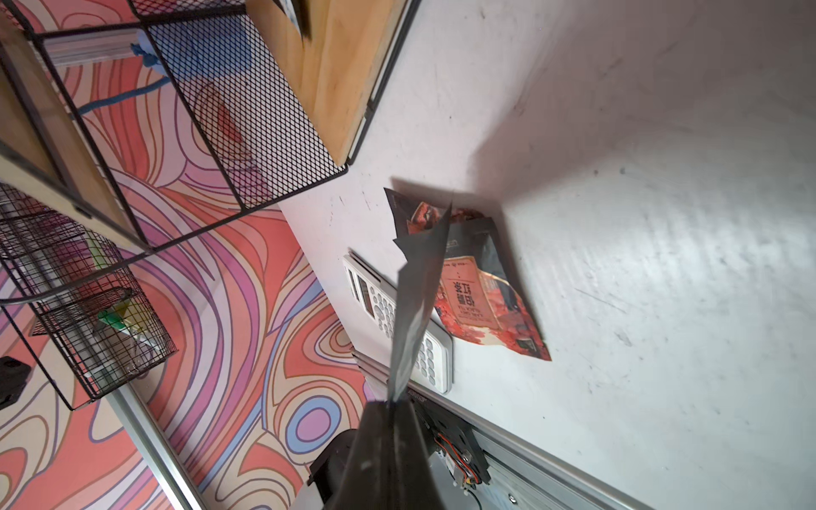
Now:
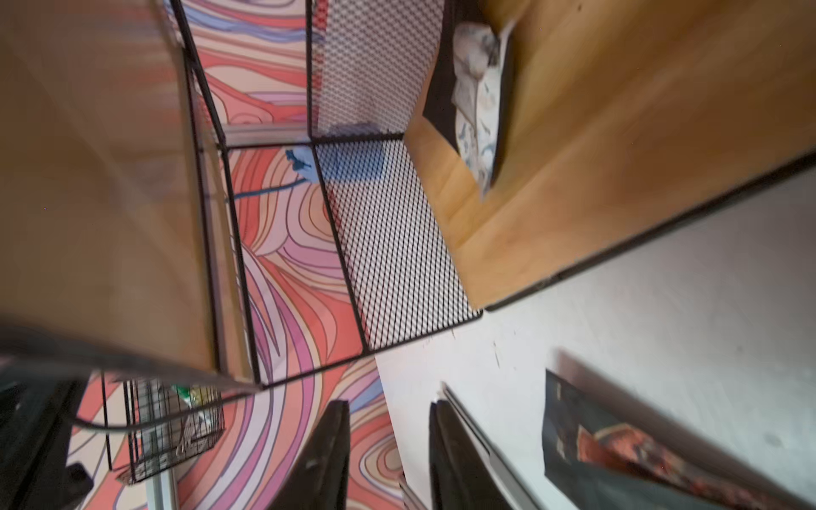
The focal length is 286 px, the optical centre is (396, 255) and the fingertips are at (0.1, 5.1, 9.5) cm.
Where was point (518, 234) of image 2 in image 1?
[336, 77]
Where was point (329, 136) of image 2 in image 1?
[161, 13]
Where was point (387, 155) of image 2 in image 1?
[246, 38]
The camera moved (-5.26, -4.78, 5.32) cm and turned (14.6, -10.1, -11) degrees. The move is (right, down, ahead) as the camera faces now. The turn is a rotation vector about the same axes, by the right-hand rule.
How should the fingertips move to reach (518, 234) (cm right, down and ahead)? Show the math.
In image 1: (336, 77)
Lens distortion: small
Without the rotation = (336, 77) rotated by (-14.6, 10.1, 11) degrees = (415, 165)
Disparity in x = 415 − 518 = -103 px
Pixels from centre = 415 − 396 = 19 px
Depth = (focal length × move right − pixels from centre × move ahead) / disparity = (286 × (-5.26) − 19 × 5.32) / (-103) = (-1504.36 − 101.08) / (-103) = -1605.44 / (-103) = 15.6 cm
Right of the camera = (x − centre x) × depth / focal length = (518 − 396) × 15.6 / 286 = 6.7 cm
Down from the camera = (y − centre y) × depth / focal length = (234 − 255) × 15.6 / 286 = -1.1 cm
From the fingertips = (right, down, depth) − fingertips = (6.7, -1.1, 15.6) − (0.1, 5.1, 9.5) = (6.6, -6.2, 6.1) cm
Between the fingers? no
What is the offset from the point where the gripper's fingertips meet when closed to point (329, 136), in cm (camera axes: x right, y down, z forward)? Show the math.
In image 1: (161, 13)
Lens distortion: small, but non-square pixels can throw off triangulation
Depth ≈ 23.2 cm
Right of the camera ≈ -5.4 cm
Down from the camera ≈ -9.0 cm
From the fingertips = (right, down, depth) − fingertips = (-5.4, -9.0, 23.2) − (0.1, 5.1, 9.5) = (-5.5, -14.1, 13.7) cm
Between the fingers? no
